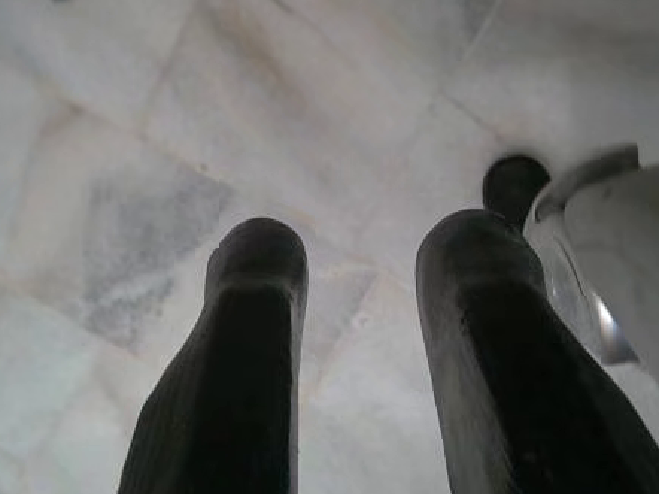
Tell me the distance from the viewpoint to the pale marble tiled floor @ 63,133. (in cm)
67.0
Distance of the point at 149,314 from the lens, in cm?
69.3
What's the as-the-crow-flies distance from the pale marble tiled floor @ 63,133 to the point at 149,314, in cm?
22.5
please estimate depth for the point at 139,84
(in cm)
63.9
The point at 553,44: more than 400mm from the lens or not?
Yes
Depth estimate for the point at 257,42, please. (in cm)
60.5
